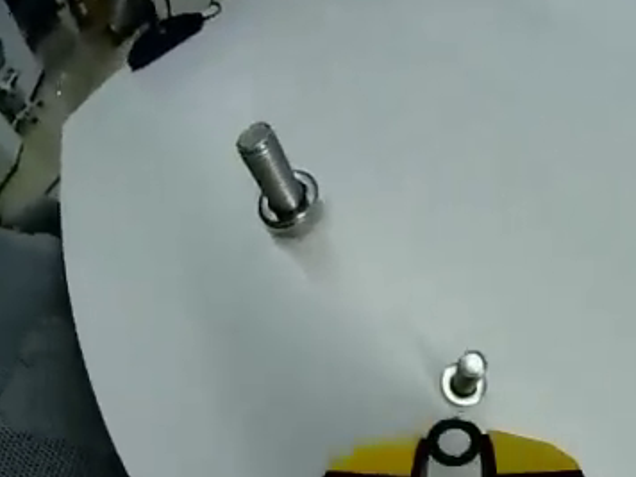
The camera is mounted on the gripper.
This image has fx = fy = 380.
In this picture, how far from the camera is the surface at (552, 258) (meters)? 0.17 m
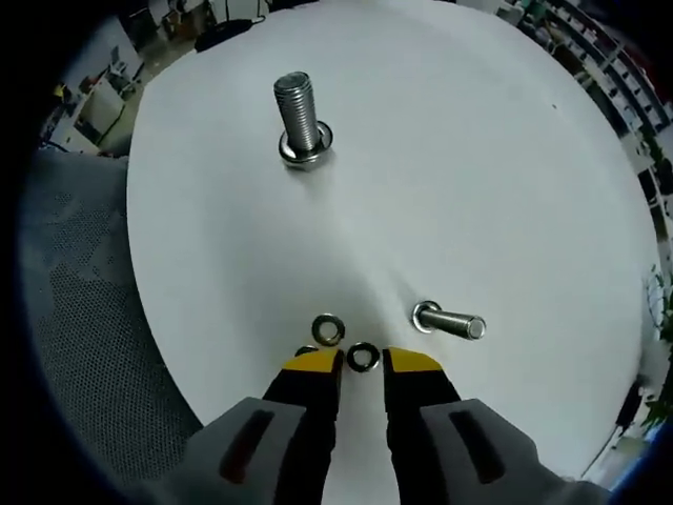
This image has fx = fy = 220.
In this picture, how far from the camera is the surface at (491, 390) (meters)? 0.12 m
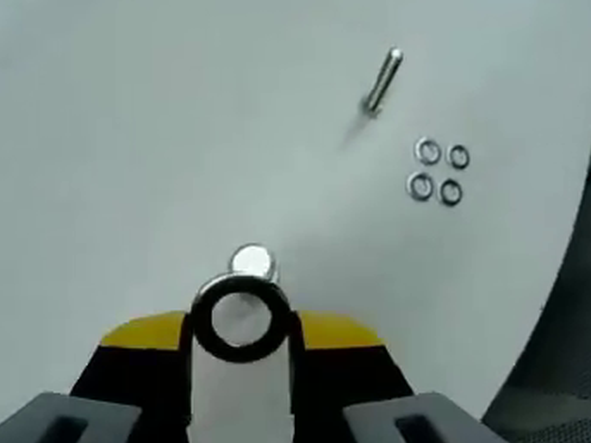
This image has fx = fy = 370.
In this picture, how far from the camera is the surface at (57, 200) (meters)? 0.21 m
